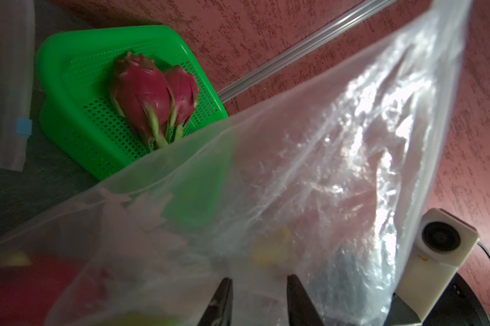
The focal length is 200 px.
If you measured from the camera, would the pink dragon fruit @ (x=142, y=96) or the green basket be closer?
The green basket
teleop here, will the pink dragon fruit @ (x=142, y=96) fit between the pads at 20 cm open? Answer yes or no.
Yes
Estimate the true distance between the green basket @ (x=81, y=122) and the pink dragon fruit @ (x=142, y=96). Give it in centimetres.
~13.3 cm
